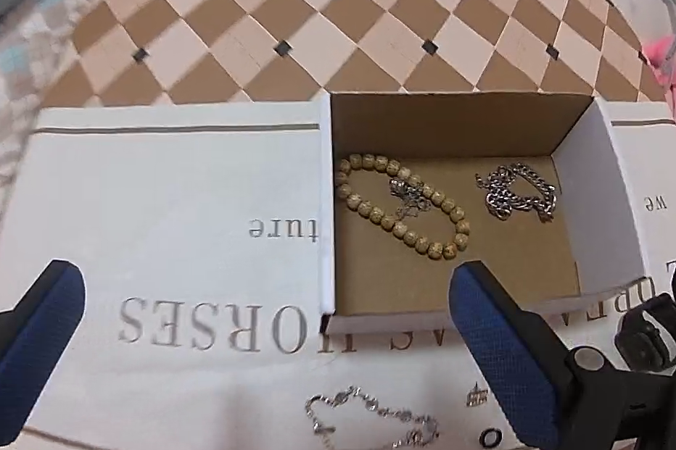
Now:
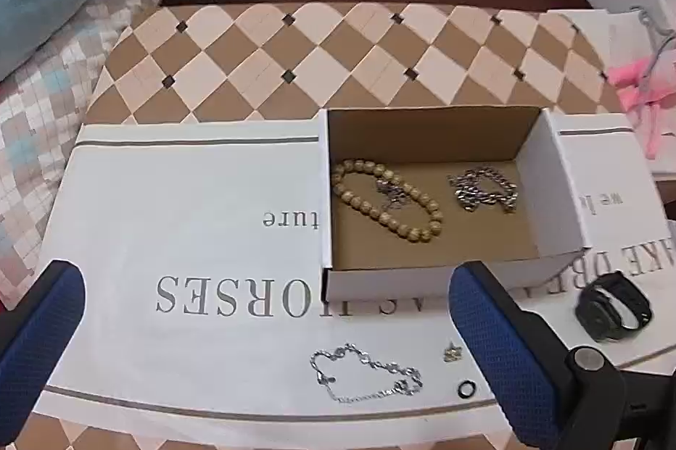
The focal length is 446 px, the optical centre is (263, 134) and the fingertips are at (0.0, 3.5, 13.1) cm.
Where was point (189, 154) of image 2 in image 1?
[162, 144]
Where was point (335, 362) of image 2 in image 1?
[336, 409]
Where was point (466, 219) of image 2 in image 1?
[496, 230]
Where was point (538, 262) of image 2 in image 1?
[590, 295]
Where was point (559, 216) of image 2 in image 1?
[610, 230]
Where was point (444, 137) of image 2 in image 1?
[473, 129]
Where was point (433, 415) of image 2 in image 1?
out of view
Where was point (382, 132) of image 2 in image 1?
[398, 122]
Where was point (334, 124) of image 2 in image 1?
[339, 110]
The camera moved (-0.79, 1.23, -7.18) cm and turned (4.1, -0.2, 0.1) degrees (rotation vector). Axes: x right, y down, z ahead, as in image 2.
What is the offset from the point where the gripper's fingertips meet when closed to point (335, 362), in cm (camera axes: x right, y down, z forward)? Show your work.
In image 1: (336, 409)
Lens distortion: too large to triangulate
Depth ≈ 27.3 cm
Right of the camera ≈ 4.9 cm
Down from the camera ≈ 15.6 cm
From the fingertips = (right, down, depth) - fingertips = (4.9, 15.6, 27.3) - (0.0, 3.5, 13.1) = (4.9, 12.1, 14.2) cm
Would closing now pinch that exact spot? no
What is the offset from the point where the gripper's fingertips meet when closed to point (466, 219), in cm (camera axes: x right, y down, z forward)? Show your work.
In image 1: (496, 230)
Lens distortion: large, but it mostly cancels out here
Without the rotation = (496, 230) rotated by (-4.1, 0.2, -0.1) degrees = (502, 264)
Parallax in y = 264 - 219 = 45 px
Pixels from centre = 264 - 134 = 130 px
Depth = (focal length · move down - pixels from centre · move ahead) / parallax = (446 · 1.23 - 130 · (-7.18)) / 45 = (548.58 - (-933.4)) / 45 = 1481.98 / 45 = 32.9 cm
Right of the camera ≈ 16.3 cm
Down from the camera ≈ 6.9 cm
From the fingertips = (right, down, depth) - fingertips = (16.3, 6.9, 32.9) - (0.0, 3.5, 13.1) = (16.3, 3.4, 19.8) cm
Would closing now pinch that exact spot? no
